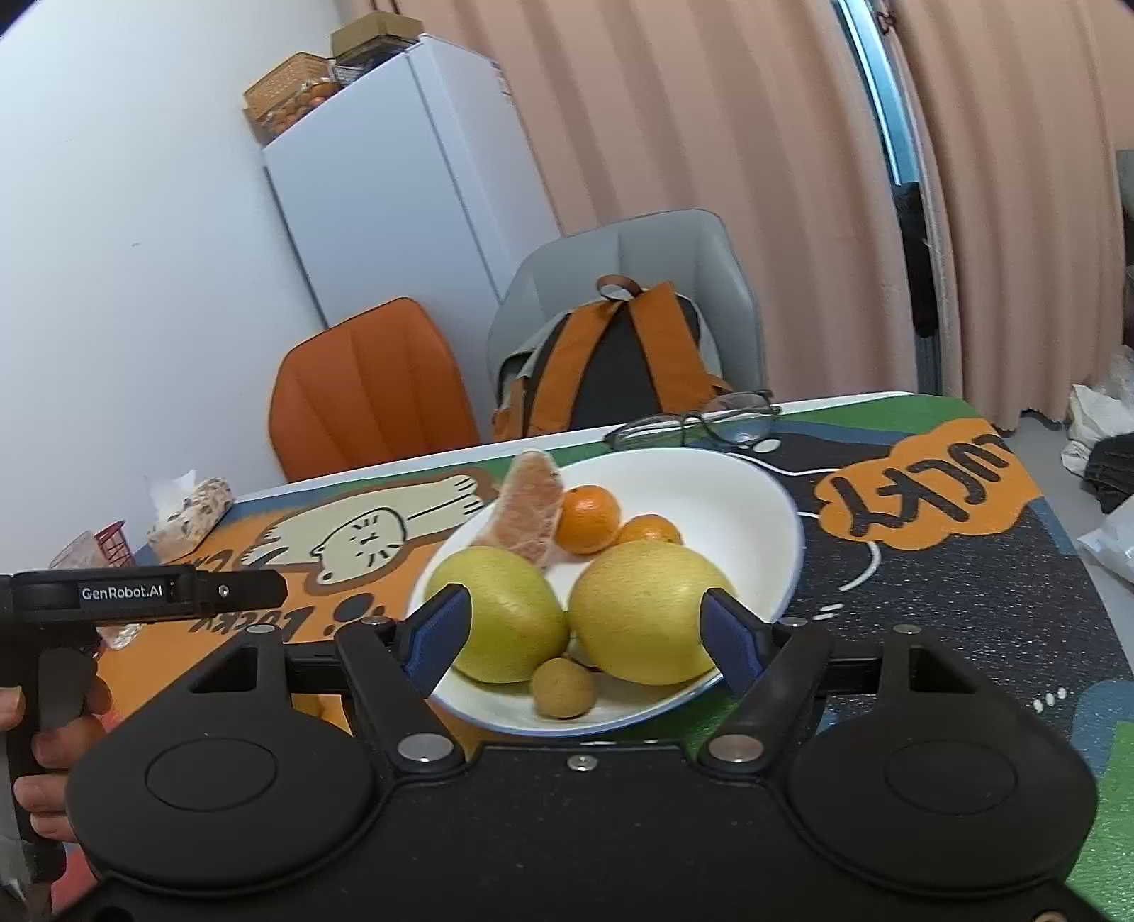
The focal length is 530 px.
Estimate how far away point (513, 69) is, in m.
1.171
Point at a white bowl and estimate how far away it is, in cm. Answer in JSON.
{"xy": [730, 510], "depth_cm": 27.8}
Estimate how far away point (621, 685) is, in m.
0.213
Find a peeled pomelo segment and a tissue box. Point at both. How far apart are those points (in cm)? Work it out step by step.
Peeled pomelo segment: pixel (525, 510), depth ≈ 28.6 cm
Tissue box: pixel (175, 536), depth ≈ 55.9 cm
Offset in the image plane ≈ 53.0 cm
Depth offset = 55.9 − 28.6 = 27.3 cm
Straight-line distance = √(offset in the image plane² + depth offset²) = √(53.0² + 27.3²) = 59.6 cm
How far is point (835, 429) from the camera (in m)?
0.358
